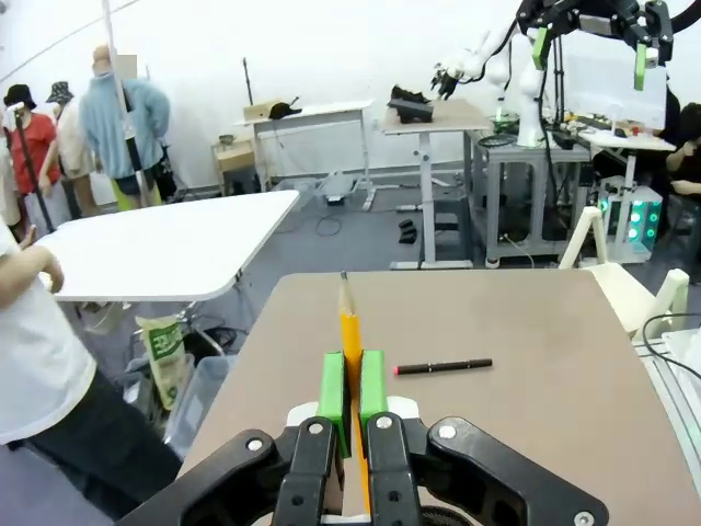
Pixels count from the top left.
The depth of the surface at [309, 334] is 609 millimeters.
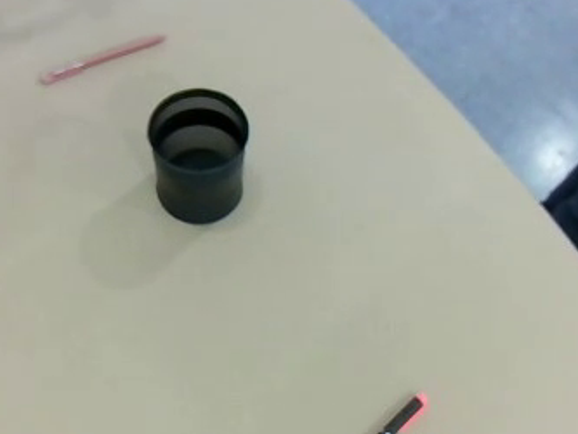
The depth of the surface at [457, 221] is 613 millimeters.
